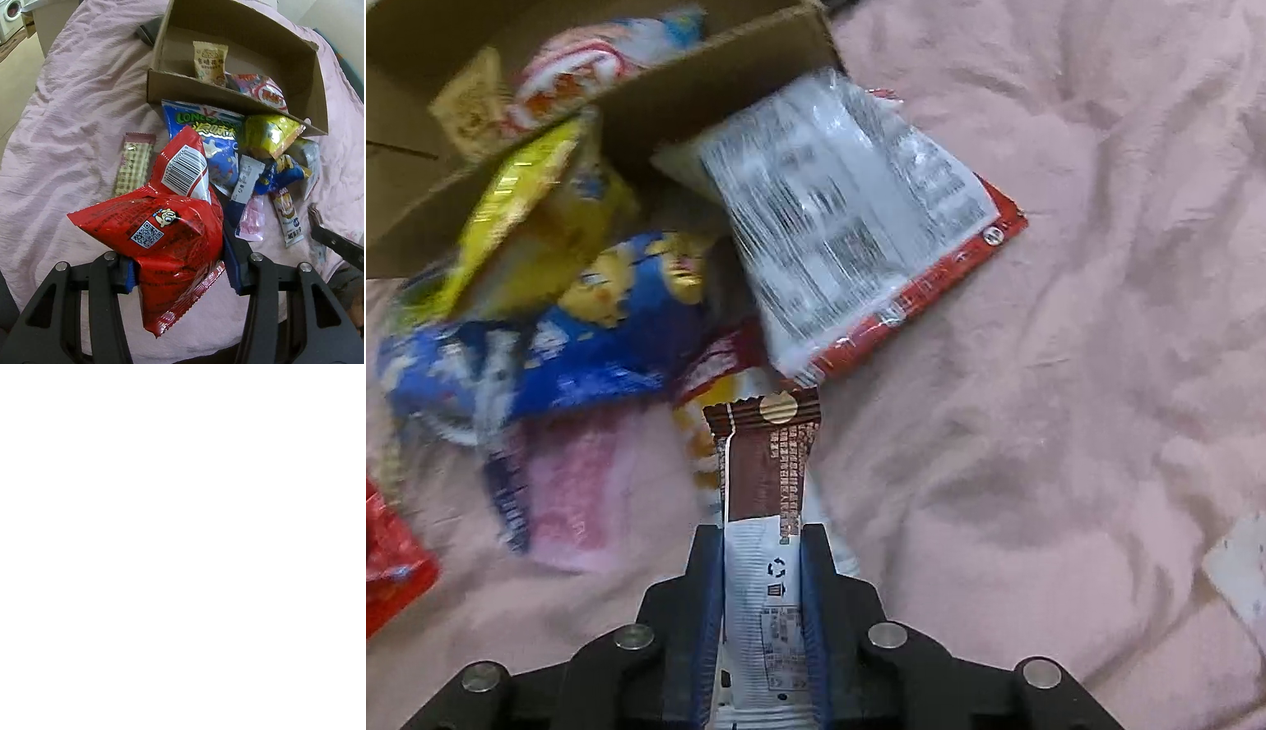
At what distance from the camera does the white-and-red bag @ (846, 219) appear?
A. 26.3 cm B. 14.9 cm
B
At what distance from the camera does the spot at (465, 453) appear?
A. 20.4 cm B. 13.5 cm
A
At what distance from the camera does the pink packet @ (574, 499) appear?
A. 18.0 cm B. 34.3 cm
A
